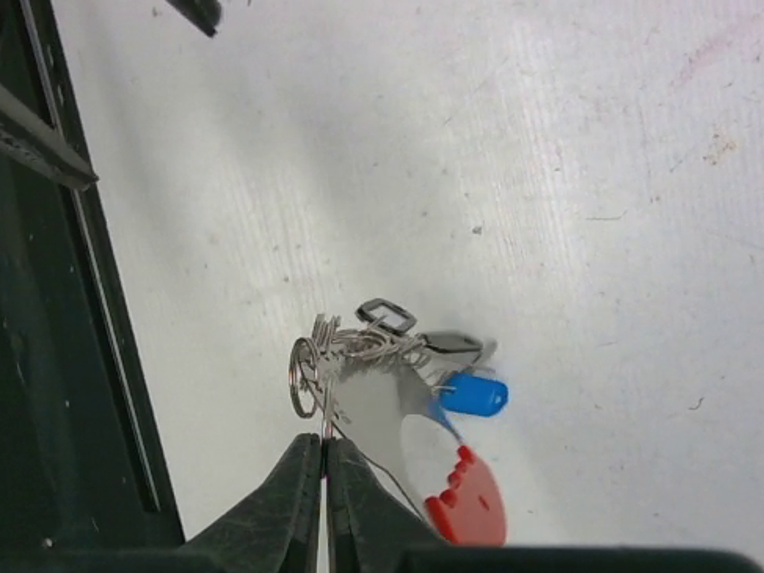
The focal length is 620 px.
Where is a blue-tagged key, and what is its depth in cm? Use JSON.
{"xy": [466, 393], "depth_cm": 34.7}
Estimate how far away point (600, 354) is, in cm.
34.4
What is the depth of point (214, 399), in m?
0.393
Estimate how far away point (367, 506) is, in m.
0.099
